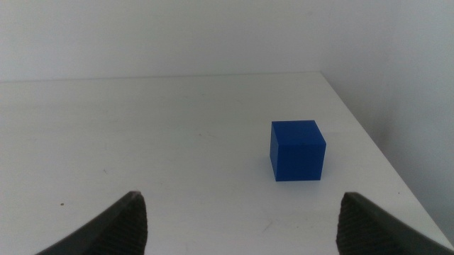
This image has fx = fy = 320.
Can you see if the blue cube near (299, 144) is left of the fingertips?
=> No
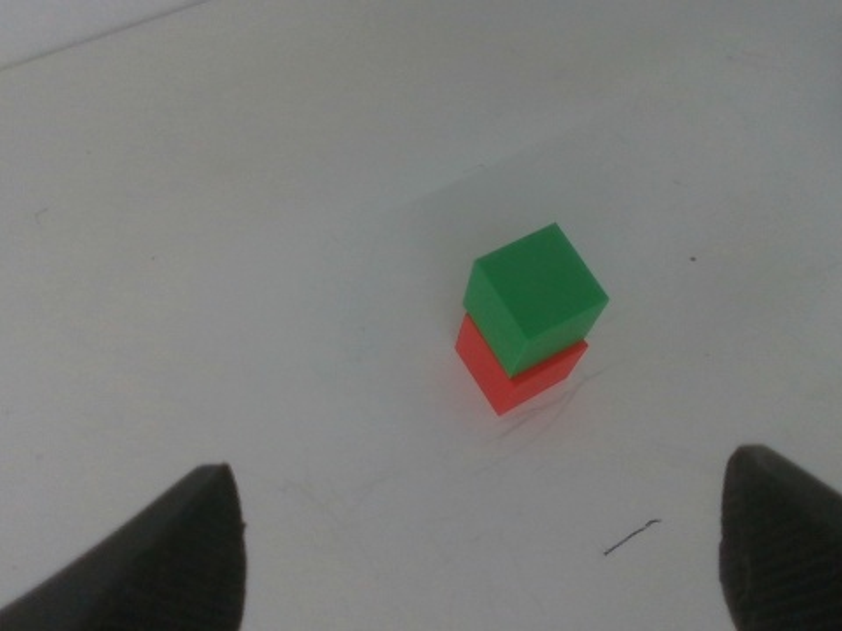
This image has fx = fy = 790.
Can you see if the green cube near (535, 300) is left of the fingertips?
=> No
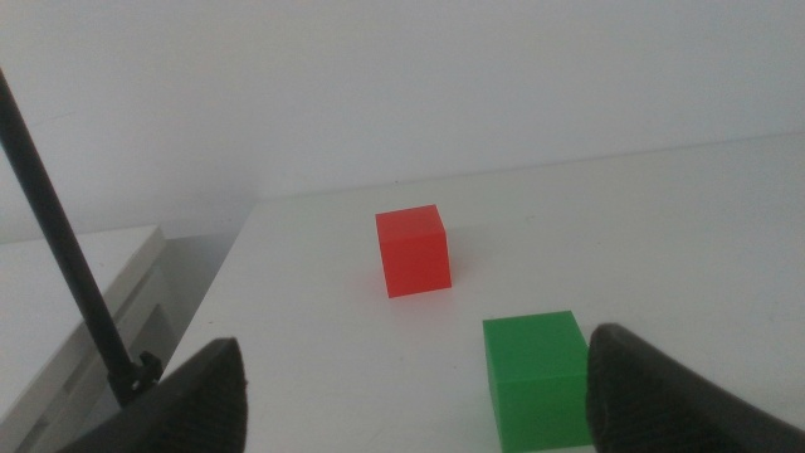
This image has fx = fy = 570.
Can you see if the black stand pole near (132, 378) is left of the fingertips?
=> Yes
